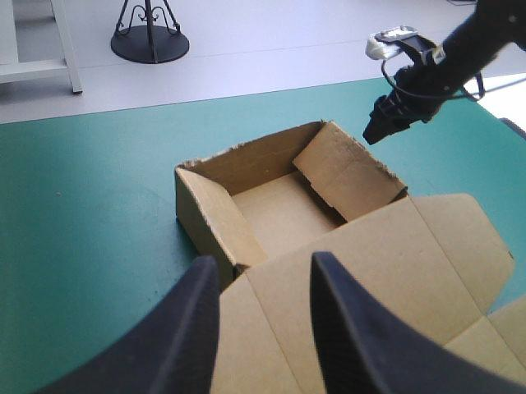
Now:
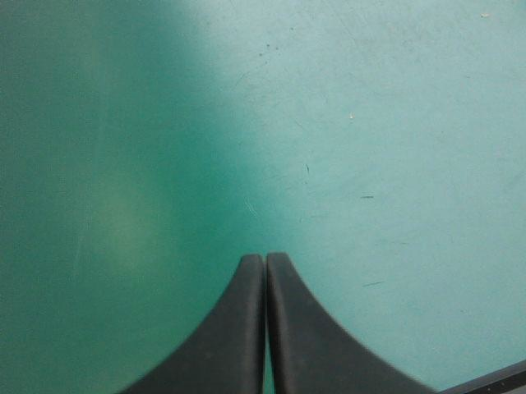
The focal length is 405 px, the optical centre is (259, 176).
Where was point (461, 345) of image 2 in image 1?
out of view
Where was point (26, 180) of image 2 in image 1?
out of view
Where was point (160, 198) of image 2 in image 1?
out of view
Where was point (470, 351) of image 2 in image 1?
out of view
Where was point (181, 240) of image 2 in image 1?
out of view
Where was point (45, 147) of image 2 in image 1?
out of view
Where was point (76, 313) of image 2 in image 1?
out of view
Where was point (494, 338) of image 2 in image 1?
out of view
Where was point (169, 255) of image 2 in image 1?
out of view
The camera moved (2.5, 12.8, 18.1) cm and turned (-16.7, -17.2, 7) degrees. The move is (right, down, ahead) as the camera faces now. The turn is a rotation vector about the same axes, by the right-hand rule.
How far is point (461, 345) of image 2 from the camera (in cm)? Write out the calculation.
Same point in image 1: out of view, so can't triangulate
Depth by eye ~ 23.1 cm
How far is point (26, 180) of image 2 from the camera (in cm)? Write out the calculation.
Same point in image 1: out of view, so can't triangulate
Depth by eye ~ 34.7 cm
